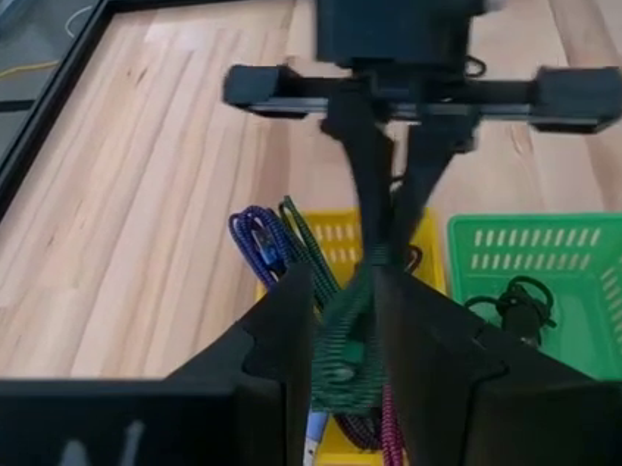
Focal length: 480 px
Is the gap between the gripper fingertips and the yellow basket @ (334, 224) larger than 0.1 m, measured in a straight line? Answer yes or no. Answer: Yes.
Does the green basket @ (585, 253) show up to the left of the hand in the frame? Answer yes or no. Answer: No.
